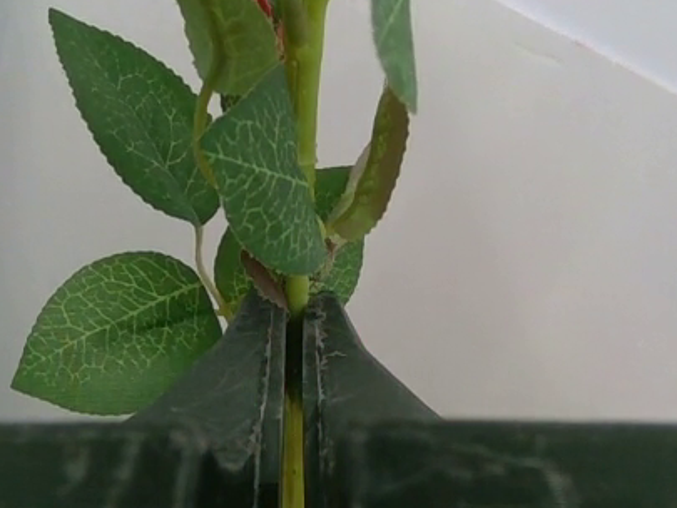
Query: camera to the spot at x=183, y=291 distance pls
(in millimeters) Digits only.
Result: 140
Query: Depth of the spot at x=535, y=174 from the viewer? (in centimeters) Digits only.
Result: 41.0
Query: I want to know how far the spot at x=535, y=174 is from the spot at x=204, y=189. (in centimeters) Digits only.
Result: 31.0
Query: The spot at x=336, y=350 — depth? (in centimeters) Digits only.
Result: 10.6
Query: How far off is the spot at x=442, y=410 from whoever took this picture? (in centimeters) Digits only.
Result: 47.1
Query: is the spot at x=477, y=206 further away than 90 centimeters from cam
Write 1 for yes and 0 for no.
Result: 0
